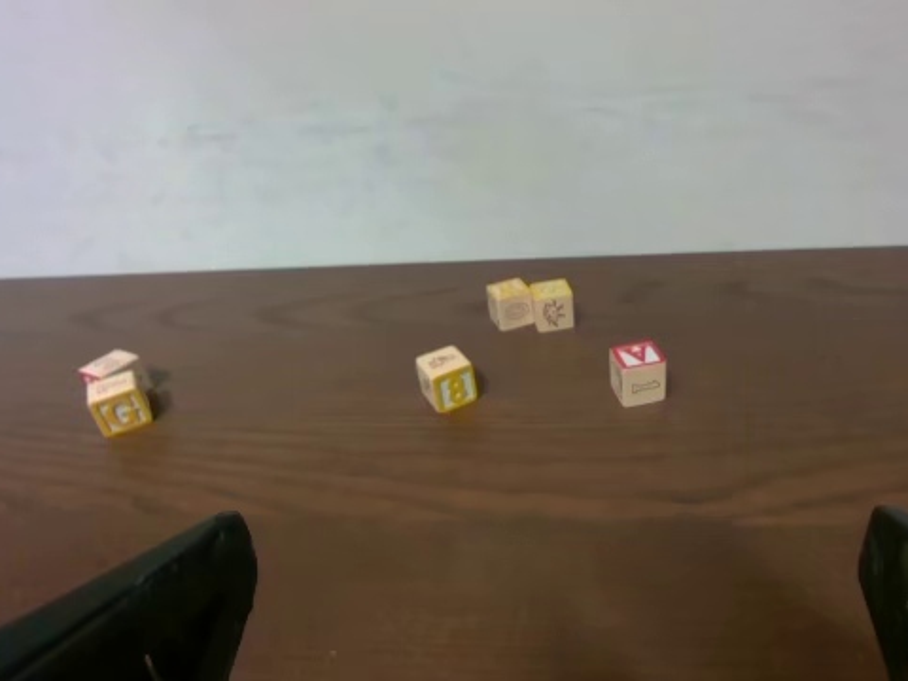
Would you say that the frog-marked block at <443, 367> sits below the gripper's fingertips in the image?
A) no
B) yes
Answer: A
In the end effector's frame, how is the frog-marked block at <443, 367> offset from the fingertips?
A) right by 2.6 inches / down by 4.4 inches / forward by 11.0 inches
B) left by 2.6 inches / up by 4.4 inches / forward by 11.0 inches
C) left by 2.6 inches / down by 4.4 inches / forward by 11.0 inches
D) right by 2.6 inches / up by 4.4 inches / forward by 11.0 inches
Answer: C
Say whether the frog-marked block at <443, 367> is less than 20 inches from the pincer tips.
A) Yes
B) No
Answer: A
